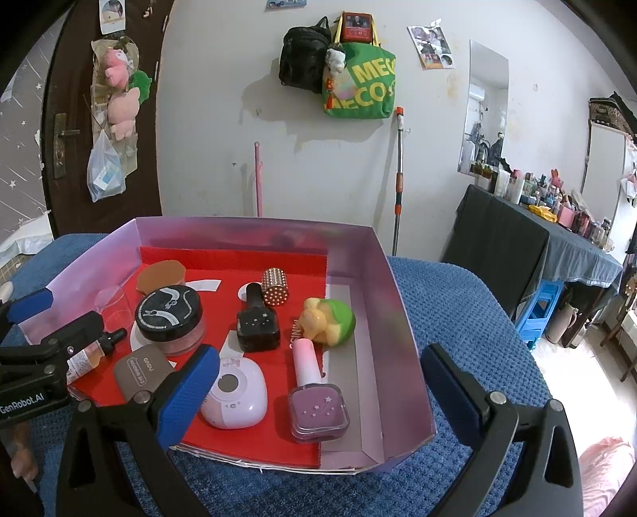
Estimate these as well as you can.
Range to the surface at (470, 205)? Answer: Around 111.1 centimeters.
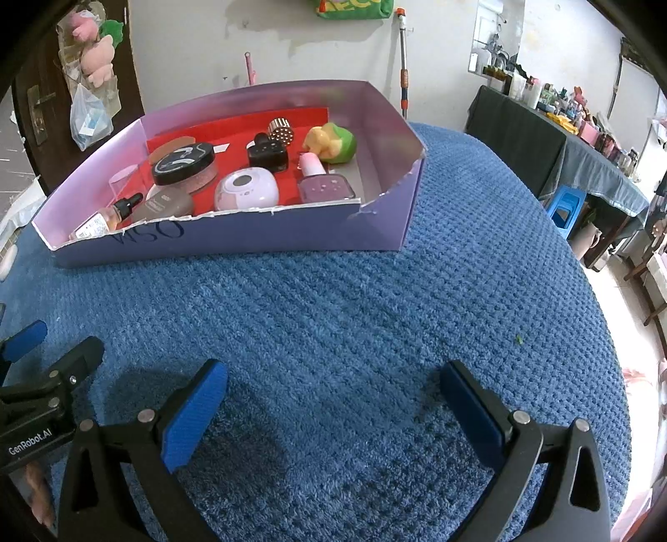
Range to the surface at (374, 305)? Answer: Around 13.0 centimeters.
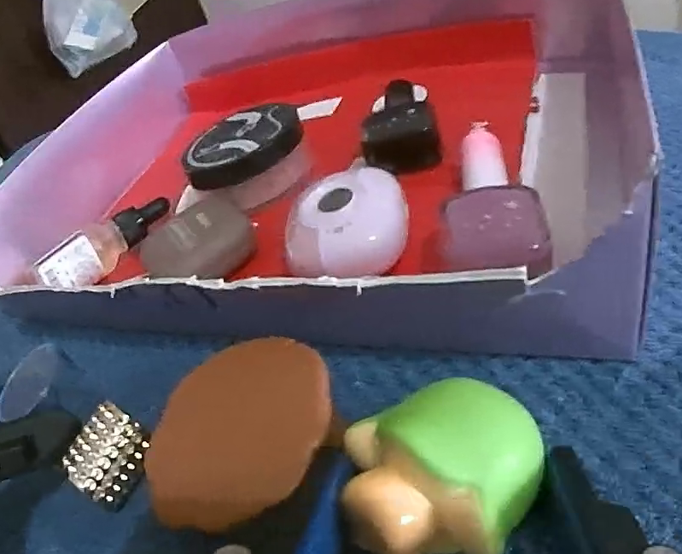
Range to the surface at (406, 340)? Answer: Around 15.2 centimeters.
